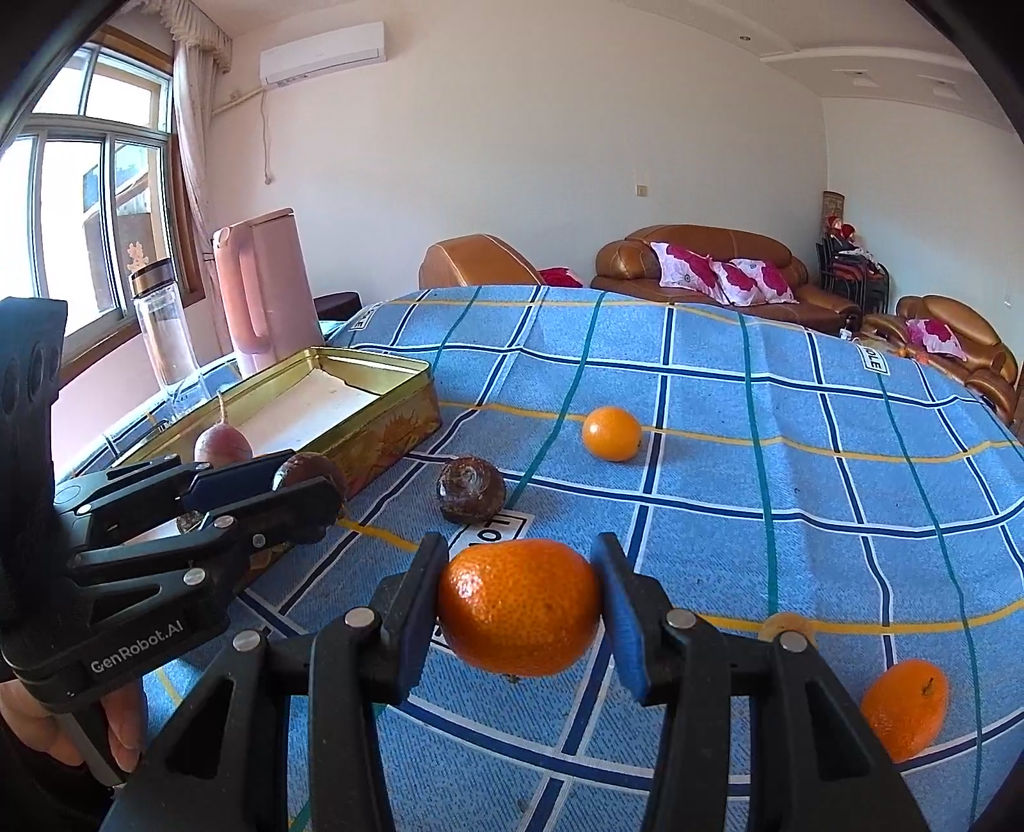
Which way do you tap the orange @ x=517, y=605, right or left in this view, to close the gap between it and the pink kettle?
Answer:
left
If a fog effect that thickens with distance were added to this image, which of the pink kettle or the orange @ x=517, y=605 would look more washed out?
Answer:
the pink kettle
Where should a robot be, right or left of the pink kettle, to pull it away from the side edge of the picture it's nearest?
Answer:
right
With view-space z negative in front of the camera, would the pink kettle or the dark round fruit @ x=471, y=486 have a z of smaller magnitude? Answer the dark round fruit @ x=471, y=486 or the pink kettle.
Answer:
the dark round fruit
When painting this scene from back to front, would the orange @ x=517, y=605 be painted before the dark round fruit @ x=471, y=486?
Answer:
no
